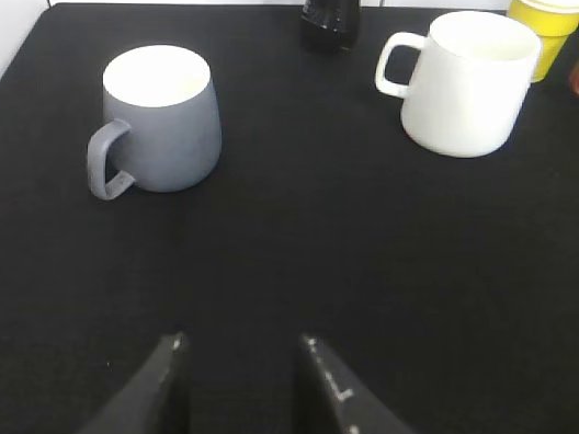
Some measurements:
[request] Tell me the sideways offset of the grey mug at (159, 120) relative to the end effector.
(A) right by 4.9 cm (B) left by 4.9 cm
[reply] (B)
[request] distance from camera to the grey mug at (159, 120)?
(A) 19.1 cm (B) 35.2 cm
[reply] (B)
